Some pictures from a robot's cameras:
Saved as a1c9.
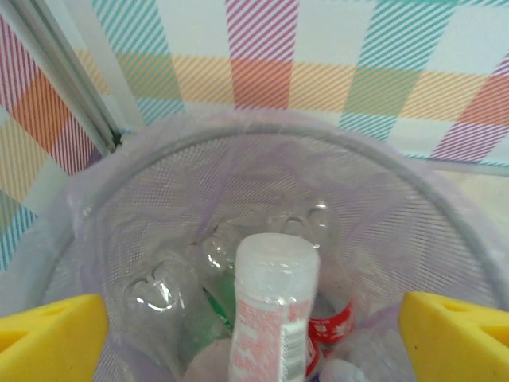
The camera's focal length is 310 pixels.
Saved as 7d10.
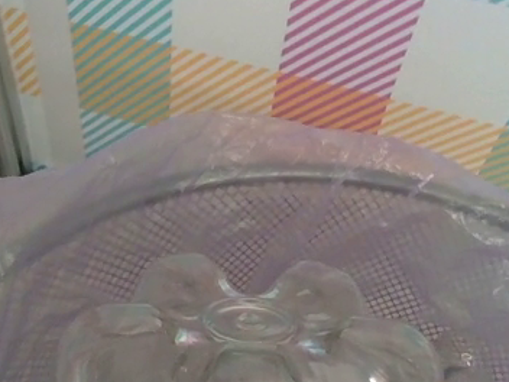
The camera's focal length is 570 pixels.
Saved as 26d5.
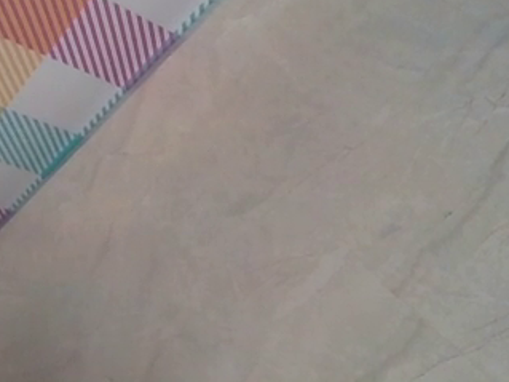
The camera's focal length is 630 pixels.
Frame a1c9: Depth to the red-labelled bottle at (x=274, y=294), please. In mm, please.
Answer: 195 millimetres
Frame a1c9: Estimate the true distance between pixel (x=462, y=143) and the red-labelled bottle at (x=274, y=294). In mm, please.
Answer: 493 millimetres
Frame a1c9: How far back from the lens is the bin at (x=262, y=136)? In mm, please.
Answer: 225 millimetres
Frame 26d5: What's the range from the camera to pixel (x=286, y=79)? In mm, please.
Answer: 450 millimetres
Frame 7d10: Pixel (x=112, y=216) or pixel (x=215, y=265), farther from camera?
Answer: pixel (x=215, y=265)
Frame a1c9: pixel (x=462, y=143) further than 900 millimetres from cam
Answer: nope
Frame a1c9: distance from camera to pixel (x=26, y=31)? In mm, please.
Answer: 401 millimetres
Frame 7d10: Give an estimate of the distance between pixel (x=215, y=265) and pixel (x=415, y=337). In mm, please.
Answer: 82 millimetres
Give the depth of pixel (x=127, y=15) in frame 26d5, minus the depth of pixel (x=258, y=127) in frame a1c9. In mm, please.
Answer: 337 millimetres
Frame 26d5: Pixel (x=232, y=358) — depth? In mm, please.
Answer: 419 millimetres
